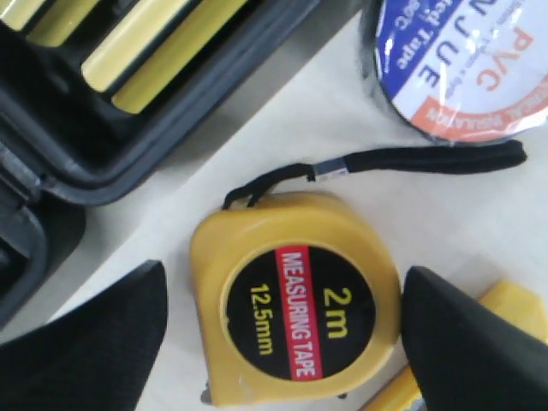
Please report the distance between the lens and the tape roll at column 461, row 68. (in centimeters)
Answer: Approx. 10.2 centimeters.
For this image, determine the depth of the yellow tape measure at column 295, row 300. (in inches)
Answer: Approx. 4.5 inches.
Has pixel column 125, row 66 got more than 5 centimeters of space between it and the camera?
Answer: Yes.
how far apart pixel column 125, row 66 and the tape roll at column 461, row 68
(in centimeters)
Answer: Approx. 8.0 centimeters.
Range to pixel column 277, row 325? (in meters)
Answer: Approx. 0.116 meters.
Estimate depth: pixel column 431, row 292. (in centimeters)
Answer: Approx. 10.1 centimeters.
